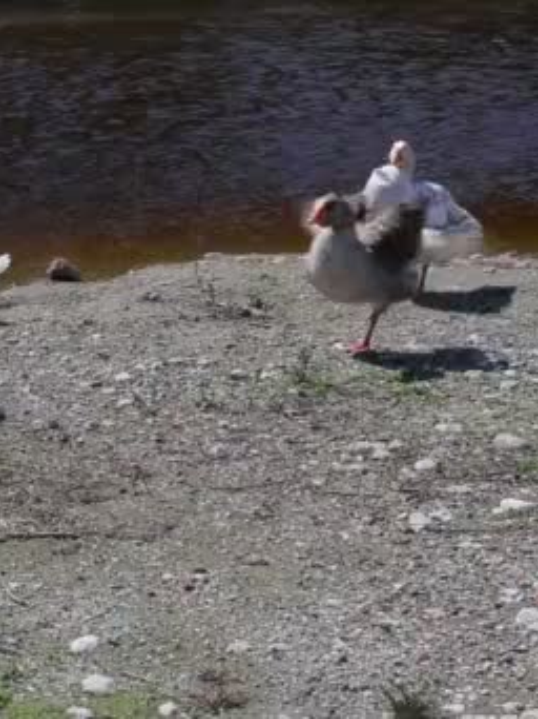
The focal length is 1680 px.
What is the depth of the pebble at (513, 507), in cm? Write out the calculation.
Edge pixels: (495, 507), (533, 507)
True size ≈ 19.5 cm
Size in the image = 533 - 495 = 38 px
Depth = focal length · true size / size in the image = 1680 · 19.5 / 38 = 862.1 cm
